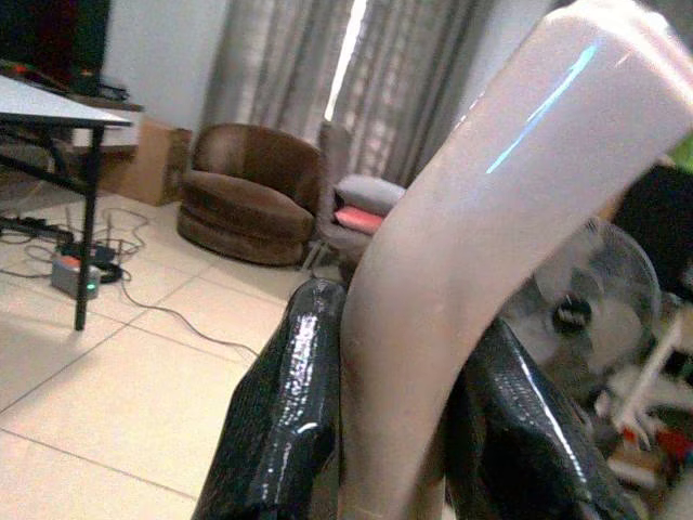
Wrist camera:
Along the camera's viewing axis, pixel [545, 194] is 6.0cm out.
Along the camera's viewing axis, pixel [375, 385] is 6.8cm out.
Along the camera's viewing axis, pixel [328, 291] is 8.1cm out.
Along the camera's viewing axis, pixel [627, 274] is 99.4cm out.
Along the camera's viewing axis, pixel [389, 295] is 6.4cm out.
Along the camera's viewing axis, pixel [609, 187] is 6.1cm out.
